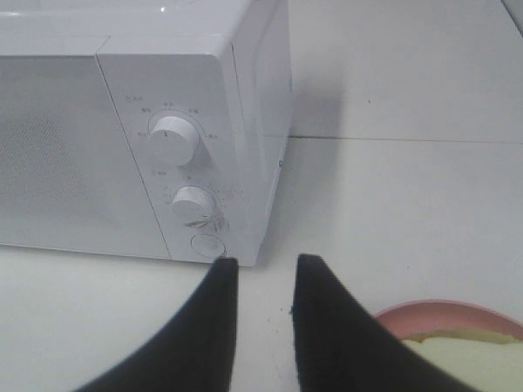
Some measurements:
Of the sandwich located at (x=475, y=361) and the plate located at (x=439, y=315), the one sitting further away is the plate.
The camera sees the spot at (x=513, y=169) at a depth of 0.550 m.
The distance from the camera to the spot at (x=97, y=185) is 0.409 m.
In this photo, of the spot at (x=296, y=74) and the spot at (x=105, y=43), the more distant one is the spot at (x=296, y=74).
